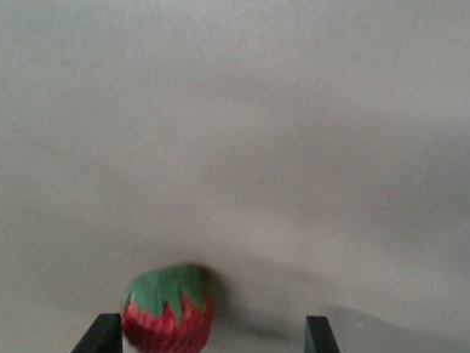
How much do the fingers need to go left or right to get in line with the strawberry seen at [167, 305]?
1.5 centimeters left
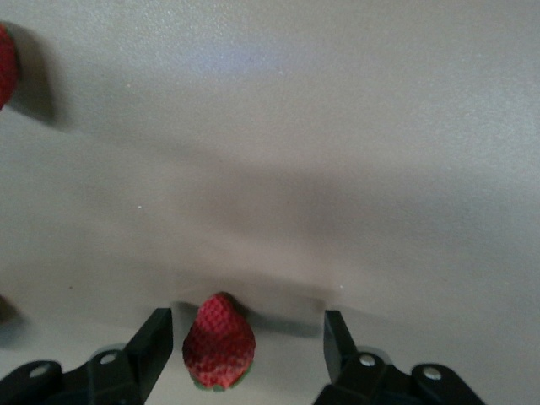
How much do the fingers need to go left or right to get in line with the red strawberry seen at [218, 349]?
1.2 centimeters left
